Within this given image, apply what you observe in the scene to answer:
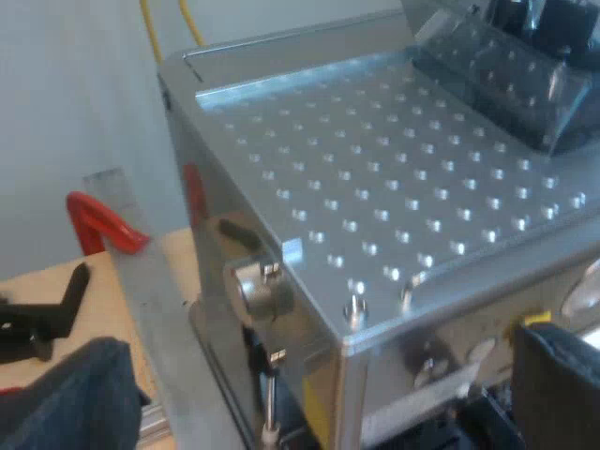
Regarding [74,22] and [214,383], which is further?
[74,22]

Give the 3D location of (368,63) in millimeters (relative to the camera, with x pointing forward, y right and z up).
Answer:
(359, 39, 111)

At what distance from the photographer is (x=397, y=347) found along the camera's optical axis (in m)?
0.232

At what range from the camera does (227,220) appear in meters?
0.314

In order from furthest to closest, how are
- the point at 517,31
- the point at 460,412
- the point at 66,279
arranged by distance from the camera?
the point at 66,279 → the point at 460,412 → the point at 517,31

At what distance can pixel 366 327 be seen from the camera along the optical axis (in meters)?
0.219

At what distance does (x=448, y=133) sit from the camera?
1.010 feet

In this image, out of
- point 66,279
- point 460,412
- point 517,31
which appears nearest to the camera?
point 517,31

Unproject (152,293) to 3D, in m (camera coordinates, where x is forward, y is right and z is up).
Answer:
(0.606, -0.165, -0.058)

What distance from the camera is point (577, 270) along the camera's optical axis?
0.260 meters

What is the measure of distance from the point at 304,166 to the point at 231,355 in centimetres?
23.9

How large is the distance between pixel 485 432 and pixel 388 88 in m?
0.306

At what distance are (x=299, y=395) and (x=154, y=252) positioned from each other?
0.395 m

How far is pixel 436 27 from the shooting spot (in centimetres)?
32.7

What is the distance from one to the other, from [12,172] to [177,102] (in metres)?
0.587

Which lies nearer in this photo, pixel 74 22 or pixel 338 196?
pixel 338 196

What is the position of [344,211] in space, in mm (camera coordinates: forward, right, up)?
(265, 17, 13)

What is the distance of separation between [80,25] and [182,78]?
0.497 metres

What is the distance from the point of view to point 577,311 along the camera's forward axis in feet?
0.967

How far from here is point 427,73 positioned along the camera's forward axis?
35.4 cm

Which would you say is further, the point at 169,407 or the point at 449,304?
the point at 169,407

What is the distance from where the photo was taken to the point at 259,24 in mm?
883

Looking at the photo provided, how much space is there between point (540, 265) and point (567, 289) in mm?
38
